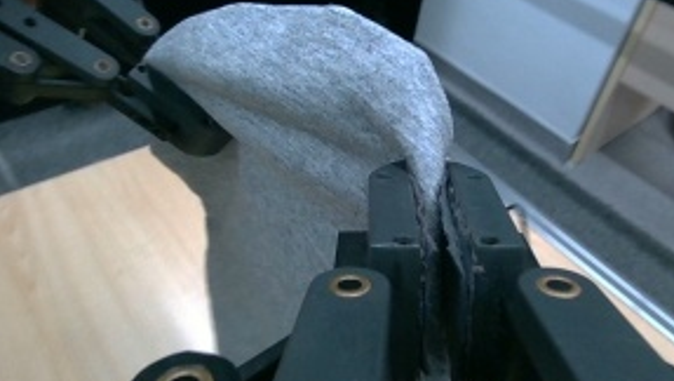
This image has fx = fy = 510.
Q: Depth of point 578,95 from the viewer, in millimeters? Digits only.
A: 1445
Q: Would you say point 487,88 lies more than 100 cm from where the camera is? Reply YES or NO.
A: YES
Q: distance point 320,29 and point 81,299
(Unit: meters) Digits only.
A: 0.467
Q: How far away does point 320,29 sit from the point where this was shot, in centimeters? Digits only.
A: 11.6
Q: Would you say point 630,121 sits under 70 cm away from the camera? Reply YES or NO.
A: NO
